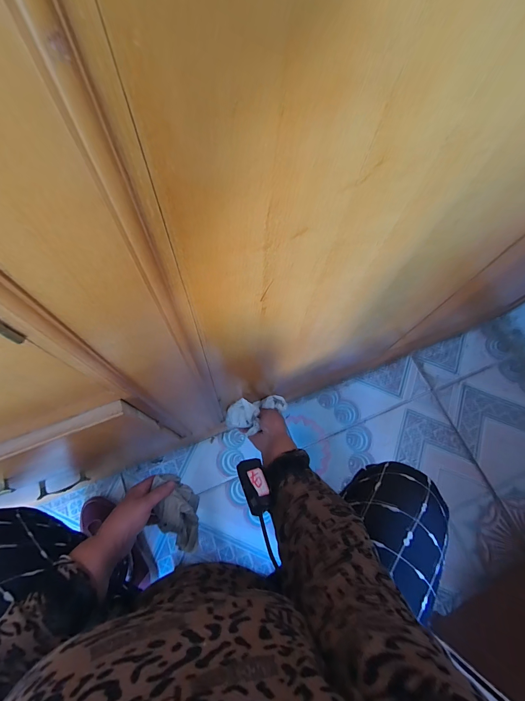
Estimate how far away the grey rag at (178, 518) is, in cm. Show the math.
Opposite edges: (178, 479), (178, 549)
True size ≈ 10.3 cm
Apparent size = 549 − 479 = 70 px
Focal length ≈ 310 px
Distance from the camera = focal length × true size / apparent size = 310 × 10.3 / 70 = 45.6 cm
